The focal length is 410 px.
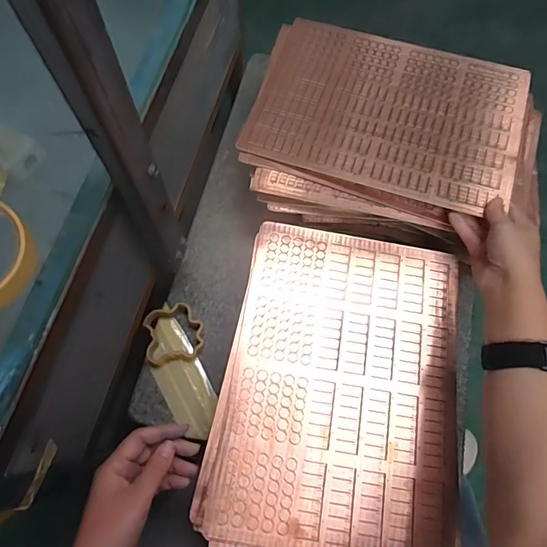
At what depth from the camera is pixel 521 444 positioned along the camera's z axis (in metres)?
0.328

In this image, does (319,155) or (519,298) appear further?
(319,155)

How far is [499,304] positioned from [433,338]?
0.086 metres

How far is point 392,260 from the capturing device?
48.4cm

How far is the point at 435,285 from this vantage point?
1.566ft

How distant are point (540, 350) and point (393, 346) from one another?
5.58 inches

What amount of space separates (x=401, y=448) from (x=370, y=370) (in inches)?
3.24

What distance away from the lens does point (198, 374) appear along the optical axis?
51.9cm

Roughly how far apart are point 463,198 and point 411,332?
0.167 metres

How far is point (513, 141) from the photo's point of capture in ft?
1.604

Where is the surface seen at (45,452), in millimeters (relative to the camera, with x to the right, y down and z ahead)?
(-188, 147, 342)

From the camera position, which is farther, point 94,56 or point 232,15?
point 232,15

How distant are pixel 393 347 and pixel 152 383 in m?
0.296

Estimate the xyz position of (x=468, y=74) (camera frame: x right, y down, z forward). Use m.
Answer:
(0.259, -0.264, 0.533)

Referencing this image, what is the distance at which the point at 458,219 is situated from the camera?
1.532 ft

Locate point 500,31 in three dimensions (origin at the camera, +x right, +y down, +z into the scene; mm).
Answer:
(791, -843, 1391)

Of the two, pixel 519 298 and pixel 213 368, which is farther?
pixel 213 368

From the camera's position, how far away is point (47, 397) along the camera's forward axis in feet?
1.075

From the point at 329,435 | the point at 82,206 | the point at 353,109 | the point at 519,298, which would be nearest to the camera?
the point at 82,206

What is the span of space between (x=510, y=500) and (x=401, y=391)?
0.140 metres

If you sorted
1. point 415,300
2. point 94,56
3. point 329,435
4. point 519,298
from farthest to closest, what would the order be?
point 415,300 > point 329,435 > point 519,298 > point 94,56

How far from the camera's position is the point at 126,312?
44.4 cm

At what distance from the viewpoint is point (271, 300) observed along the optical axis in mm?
465
